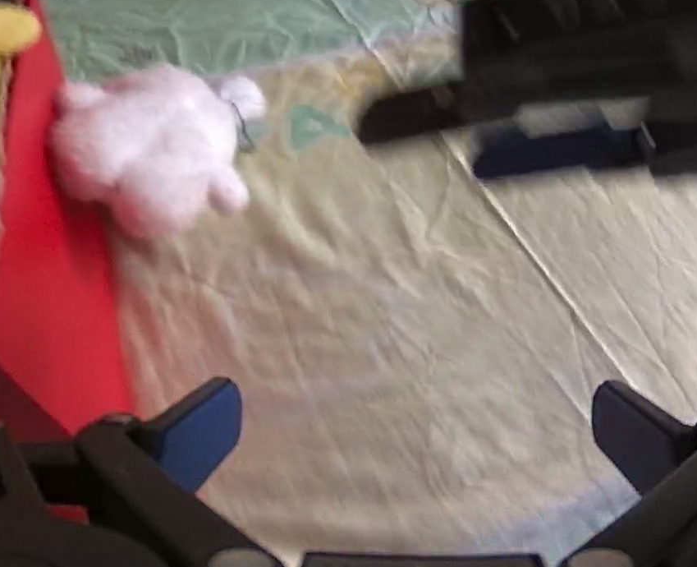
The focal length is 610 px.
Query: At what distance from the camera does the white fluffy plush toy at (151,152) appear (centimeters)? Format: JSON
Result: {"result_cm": 24.2}
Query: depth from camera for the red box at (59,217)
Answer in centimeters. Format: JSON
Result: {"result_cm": 22.0}
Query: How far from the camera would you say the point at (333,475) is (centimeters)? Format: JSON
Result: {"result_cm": 23.9}
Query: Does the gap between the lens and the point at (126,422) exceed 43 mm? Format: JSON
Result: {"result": true}
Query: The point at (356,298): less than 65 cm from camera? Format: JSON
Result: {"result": true}
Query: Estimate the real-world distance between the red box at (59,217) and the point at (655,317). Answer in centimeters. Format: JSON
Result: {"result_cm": 26.6}
